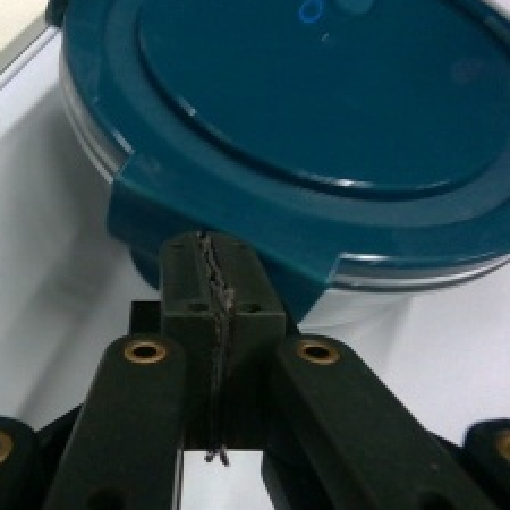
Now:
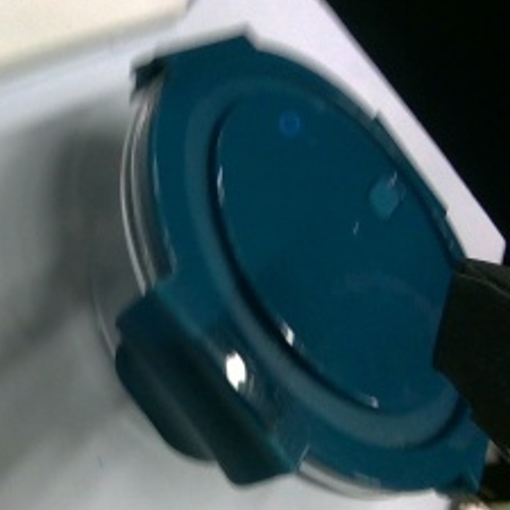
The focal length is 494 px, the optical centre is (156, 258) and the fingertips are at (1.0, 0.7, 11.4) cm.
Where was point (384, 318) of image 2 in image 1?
[415, 106]
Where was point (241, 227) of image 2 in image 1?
[193, 93]
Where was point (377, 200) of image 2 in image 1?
out of view
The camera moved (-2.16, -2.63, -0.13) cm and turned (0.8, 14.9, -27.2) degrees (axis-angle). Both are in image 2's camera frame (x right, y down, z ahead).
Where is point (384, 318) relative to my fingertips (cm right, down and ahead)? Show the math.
Match in image 1: (415, 106)
Lens distortion: small
Without the rotation = (415, 106) rotated by (-0.8, -14.9, 27.2) degrees = (305, 221)
Parallax in y = 221 − 318 = -97 px
Pixels from centre = 221 − 258 = -37 px
Depth = (focal length × move down − pixels from centre × move ahead) / parallax = (494 × (-2.63) − (-37) × (-0.13)) / (-97) = (-1299.22 − 4.81) / (-97) = -1304.03 / (-97) = 13.4 cm
Right of the camera = (x − centre x) × depth / focal length = (384 − 156) × 13.4 / 494 = 6.2 cm
Down from the camera = (y − centre y) × depth / focal length = (318 − 258) × 13.4 / 494 = 1.6 cm
From the fingertips = (right, down, depth) − fingertips = (6.2, 1.6, 13.4) − (1.0, 0.7, 11.4) = (5.2, 0.9, 2.0) cm
Between the fingers? no
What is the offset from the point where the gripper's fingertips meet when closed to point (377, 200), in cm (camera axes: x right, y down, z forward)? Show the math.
Match in image 1: out of view, so can't triangulate
Estimated depth ≈ 16.7 cm
Right of the camera = (x − centre x) × depth / focal length = (377 − 156) × 16.7 / 494 = 7.5 cm
Down from the camera = (y − centre y) × depth / focal length = (200 − 258) × 16.7 / 494 = -2.0 cm
From the fingertips = (right, down, depth) − fingertips = (7.5, -2.0, 16.7) − (1.0, 0.7, 11.4) = (6.5, -2.7, 5.3) cm
Between the fingers? no
